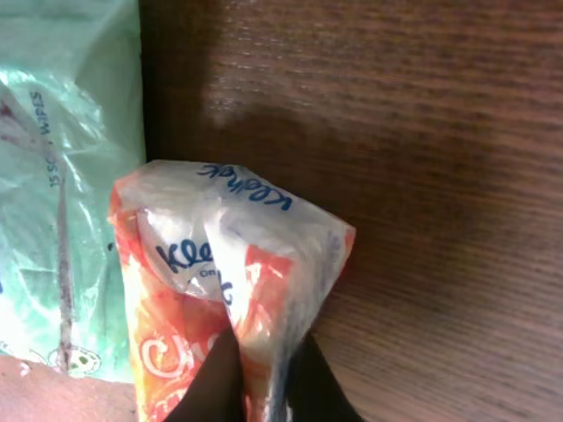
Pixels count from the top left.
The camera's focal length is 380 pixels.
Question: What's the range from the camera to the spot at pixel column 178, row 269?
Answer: about 3.0 inches

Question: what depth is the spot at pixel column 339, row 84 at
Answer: about 2.9 inches

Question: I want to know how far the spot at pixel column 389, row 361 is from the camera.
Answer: about 3.6 inches

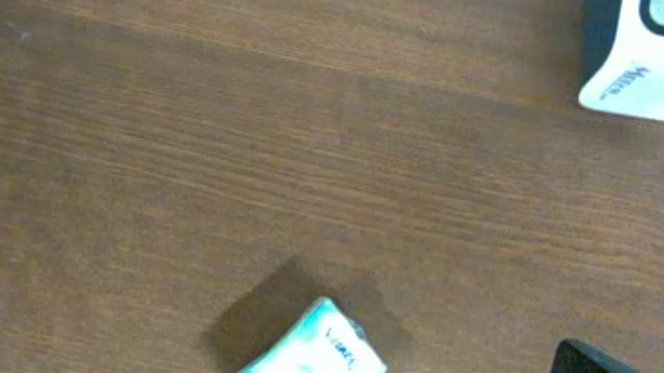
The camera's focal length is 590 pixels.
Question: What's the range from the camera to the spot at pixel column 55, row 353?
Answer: about 13.0 inches

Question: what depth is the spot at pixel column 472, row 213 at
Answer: about 15.5 inches

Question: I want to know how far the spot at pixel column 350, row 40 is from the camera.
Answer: about 16.3 inches

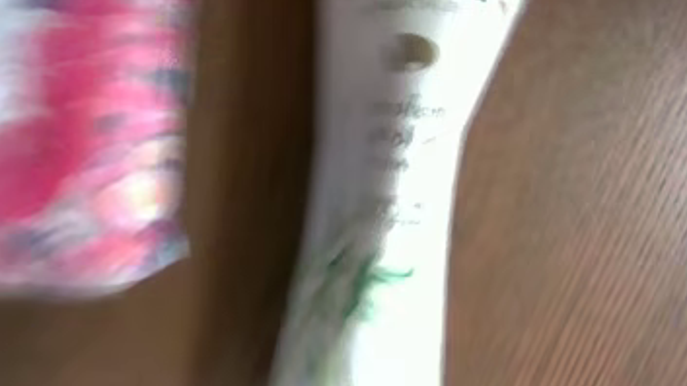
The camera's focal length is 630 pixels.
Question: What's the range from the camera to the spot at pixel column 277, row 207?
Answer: about 7.1 inches

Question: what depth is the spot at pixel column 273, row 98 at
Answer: about 7.0 inches

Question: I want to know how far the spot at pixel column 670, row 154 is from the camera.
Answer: about 7.2 inches

